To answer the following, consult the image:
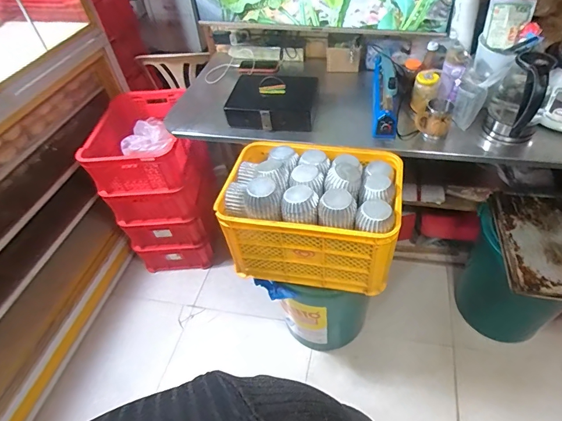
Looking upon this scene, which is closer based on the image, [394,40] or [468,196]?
[394,40]

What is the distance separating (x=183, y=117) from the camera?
126.1cm

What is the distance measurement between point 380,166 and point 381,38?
20.96 inches

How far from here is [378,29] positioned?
4.033 ft

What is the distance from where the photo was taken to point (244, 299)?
5.475 ft

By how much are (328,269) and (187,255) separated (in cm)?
93.2

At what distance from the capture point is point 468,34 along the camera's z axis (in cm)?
113.3

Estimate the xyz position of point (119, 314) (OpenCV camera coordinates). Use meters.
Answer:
(-0.735, 0.478, 1.747)

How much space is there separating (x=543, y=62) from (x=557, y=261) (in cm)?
61.9

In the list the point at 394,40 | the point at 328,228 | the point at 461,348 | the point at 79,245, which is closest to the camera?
the point at 328,228

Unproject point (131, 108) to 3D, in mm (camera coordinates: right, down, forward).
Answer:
(-645, -446, 1661)

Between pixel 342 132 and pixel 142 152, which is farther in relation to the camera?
pixel 142 152

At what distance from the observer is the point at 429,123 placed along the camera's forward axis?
1.07 metres

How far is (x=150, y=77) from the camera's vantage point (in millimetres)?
1785

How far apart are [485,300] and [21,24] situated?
7.242 feet

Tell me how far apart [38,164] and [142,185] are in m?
0.59

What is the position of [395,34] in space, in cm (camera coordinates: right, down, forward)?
(39.6, -60.8, 122.3)

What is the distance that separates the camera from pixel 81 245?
5.765 ft

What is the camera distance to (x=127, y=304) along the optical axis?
1.76 m

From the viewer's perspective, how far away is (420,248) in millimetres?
1771

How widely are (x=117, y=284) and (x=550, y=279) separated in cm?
176.1

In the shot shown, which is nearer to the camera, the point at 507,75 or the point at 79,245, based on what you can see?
the point at 507,75

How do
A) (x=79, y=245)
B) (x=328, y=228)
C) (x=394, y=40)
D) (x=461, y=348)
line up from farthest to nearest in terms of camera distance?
1. (x=79, y=245)
2. (x=461, y=348)
3. (x=394, y=40)
4. (x=328, y=228)
